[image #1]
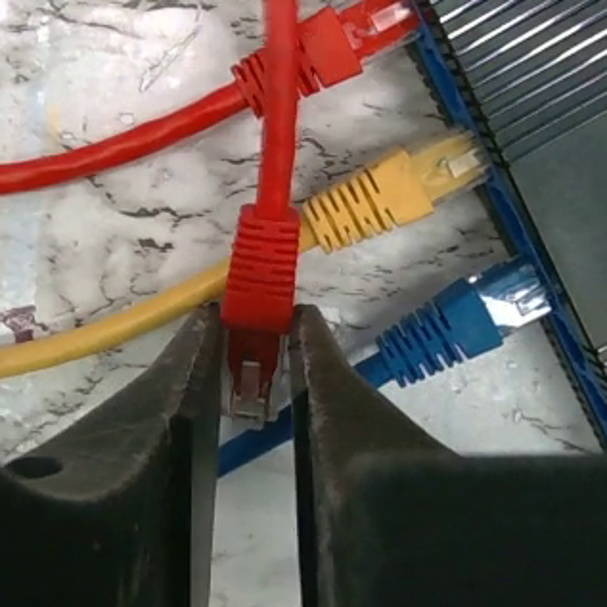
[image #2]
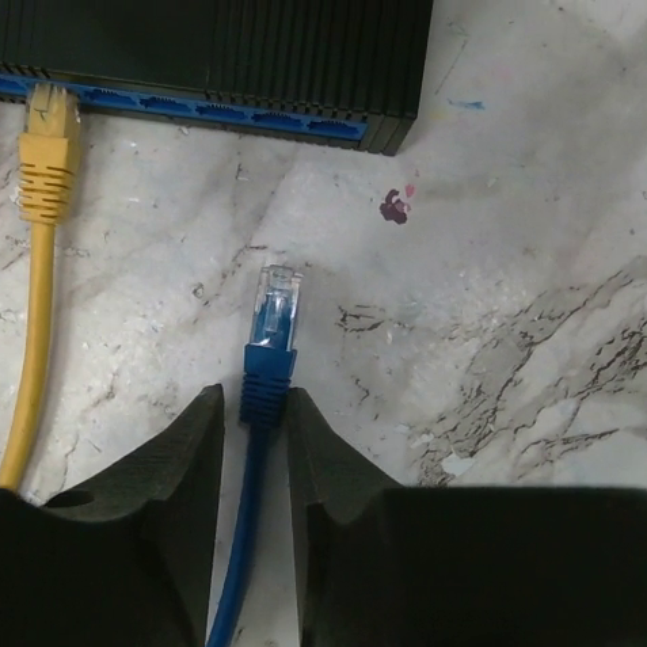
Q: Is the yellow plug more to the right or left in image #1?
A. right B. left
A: A
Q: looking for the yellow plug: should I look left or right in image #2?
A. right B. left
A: B
